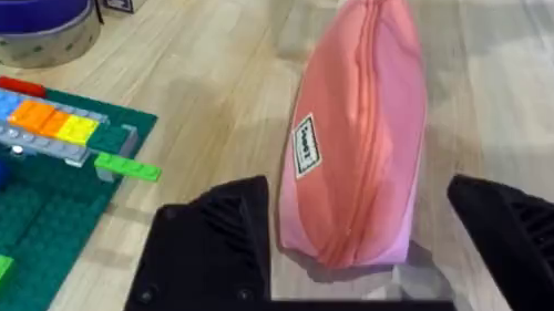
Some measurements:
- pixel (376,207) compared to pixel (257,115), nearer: pixel (376,207)
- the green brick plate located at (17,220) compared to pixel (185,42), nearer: green brick plate located at (17,220)
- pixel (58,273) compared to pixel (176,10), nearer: pixel (58,273)
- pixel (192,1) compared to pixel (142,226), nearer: pixel (142,226)
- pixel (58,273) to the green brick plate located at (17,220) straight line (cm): 4.2
